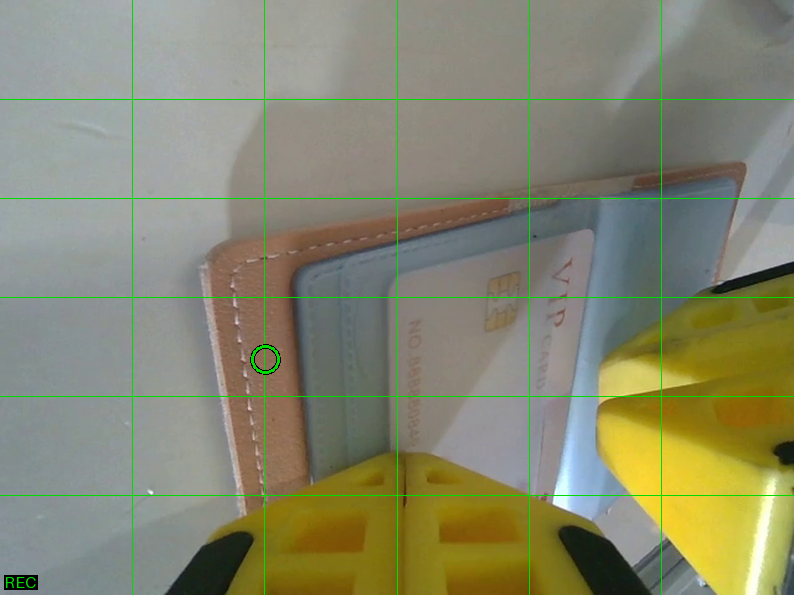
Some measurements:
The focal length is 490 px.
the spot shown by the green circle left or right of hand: Left
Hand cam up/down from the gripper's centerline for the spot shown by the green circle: Up
